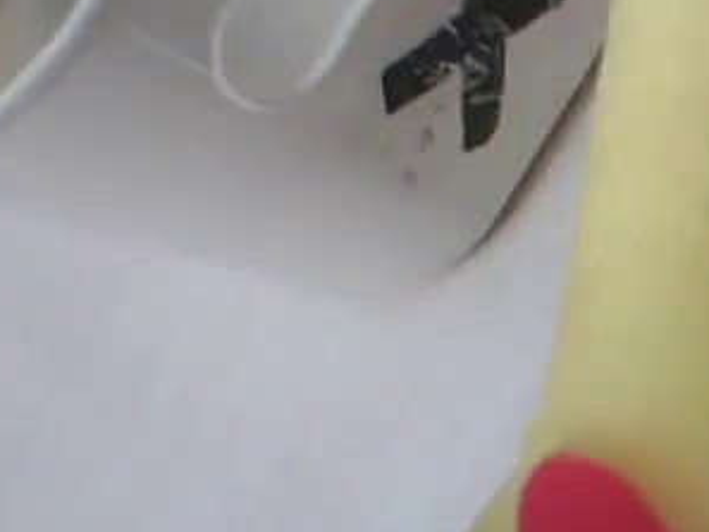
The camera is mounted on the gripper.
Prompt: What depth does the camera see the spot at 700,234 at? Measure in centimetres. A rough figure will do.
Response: 9 cm

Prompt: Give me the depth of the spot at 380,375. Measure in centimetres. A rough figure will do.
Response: 31 cm

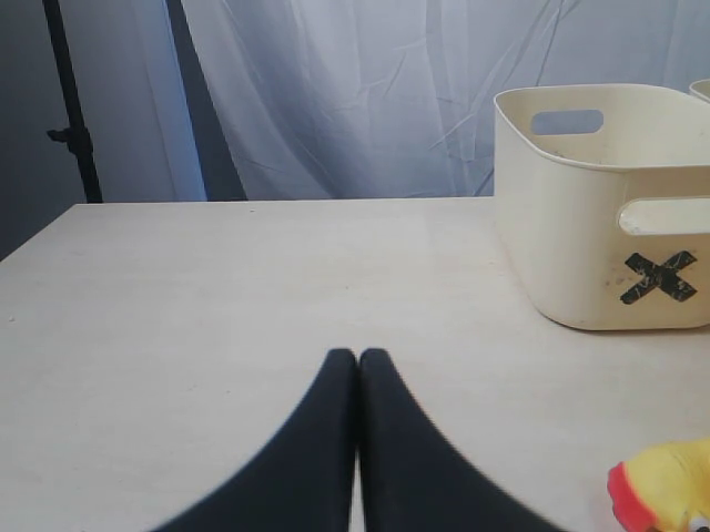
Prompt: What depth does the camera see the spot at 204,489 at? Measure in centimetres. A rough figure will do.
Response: 33 cm

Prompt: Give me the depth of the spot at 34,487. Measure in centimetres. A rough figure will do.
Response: 33 cm

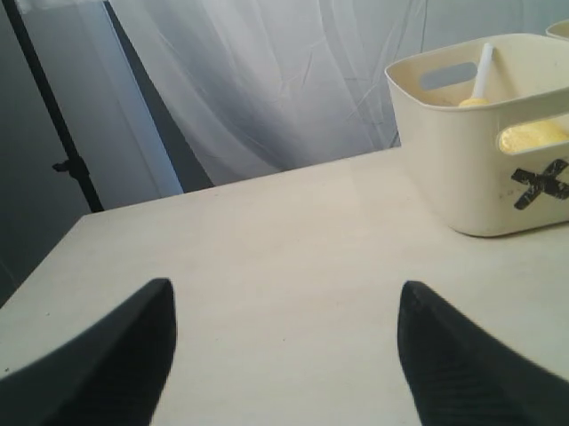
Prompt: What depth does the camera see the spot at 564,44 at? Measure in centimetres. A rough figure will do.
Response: 46 cm

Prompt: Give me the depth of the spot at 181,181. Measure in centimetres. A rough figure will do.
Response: 117 cm

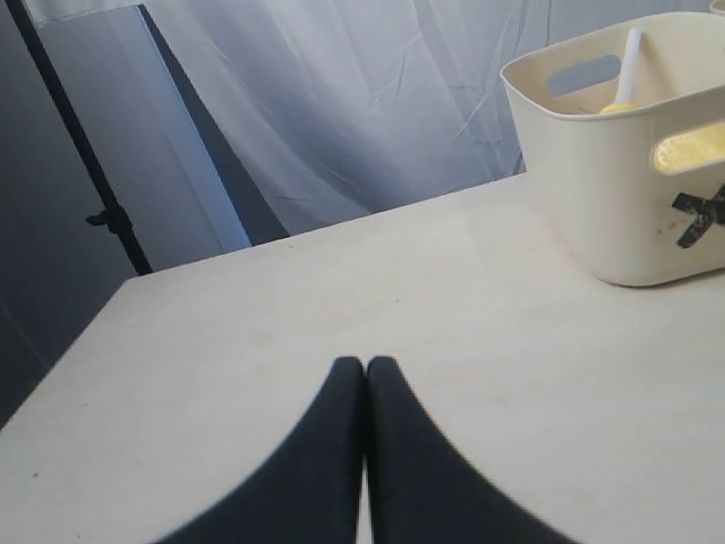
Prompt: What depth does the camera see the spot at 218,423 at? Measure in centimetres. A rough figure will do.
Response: 44 cm

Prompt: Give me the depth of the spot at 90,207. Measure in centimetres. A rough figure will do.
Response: 98 cm

